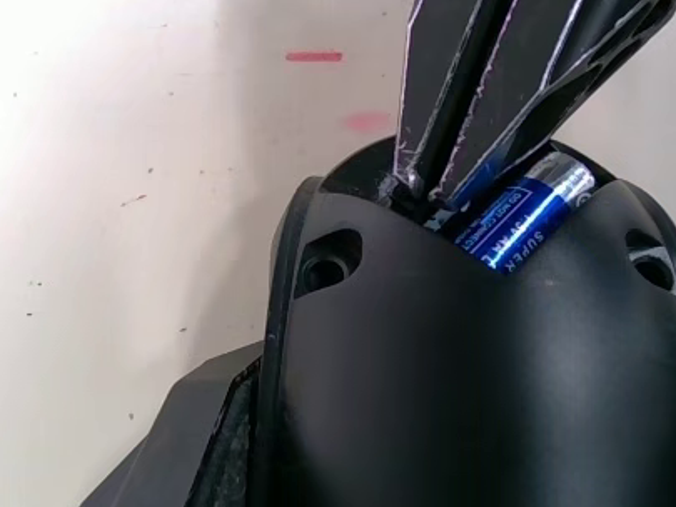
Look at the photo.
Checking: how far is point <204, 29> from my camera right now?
roughly 139 mm

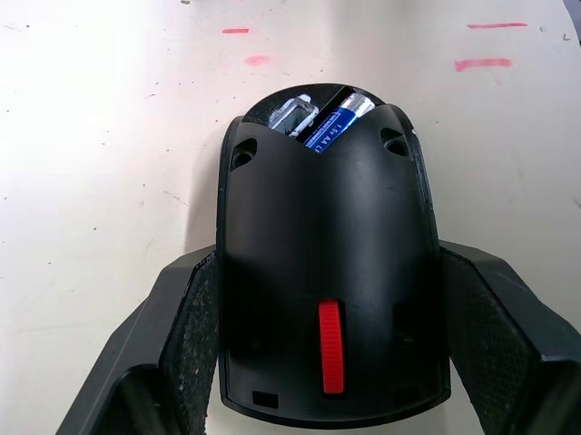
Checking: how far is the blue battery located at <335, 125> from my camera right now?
roughly 100 mm

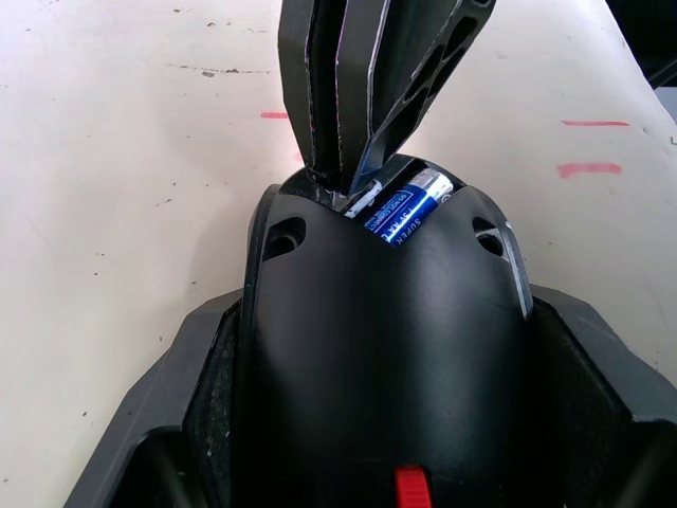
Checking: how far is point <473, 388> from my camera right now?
roughly 71 mm

